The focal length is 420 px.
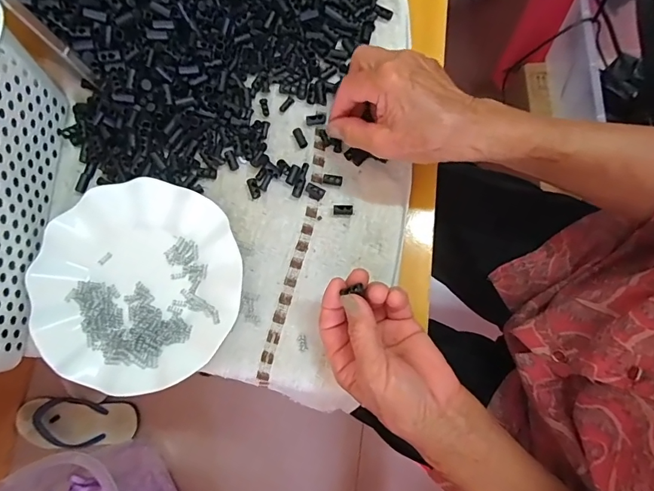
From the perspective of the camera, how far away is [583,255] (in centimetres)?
43.3

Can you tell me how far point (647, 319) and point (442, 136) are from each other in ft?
0.652

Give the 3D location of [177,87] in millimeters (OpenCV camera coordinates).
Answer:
(-142, -149, 399)

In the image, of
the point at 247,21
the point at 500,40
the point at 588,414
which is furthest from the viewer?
the point at 500,40

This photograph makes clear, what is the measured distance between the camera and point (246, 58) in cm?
42.1

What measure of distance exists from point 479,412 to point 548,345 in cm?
10.9

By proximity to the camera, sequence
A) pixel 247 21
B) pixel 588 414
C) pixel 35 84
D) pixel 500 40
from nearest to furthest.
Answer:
pixel 588 414
pixel 35 84
pixel 247 21
pixel 500 40

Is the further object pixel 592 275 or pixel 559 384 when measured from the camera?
pixel 592 275

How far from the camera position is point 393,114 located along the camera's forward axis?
328 millimetres

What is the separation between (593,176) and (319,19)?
0.286m

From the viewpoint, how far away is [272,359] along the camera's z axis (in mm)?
366

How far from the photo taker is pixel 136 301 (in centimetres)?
37.1

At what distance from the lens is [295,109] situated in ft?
1.371

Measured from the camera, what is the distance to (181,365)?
0.347 metres

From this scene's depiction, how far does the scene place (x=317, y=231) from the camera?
0.393 metres

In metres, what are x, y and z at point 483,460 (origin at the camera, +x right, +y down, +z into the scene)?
(0.112, 0.155, 0.300)

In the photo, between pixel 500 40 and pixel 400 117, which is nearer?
pixel 400 117

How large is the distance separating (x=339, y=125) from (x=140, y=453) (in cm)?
73.8

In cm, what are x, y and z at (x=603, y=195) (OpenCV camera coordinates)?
(22.4, -4.0, 35.3)

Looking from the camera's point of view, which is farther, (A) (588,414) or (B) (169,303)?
(B) (169,303)

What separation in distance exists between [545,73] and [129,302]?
2.400 ft

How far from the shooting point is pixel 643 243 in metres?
0.423

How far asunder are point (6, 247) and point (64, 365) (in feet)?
0.351
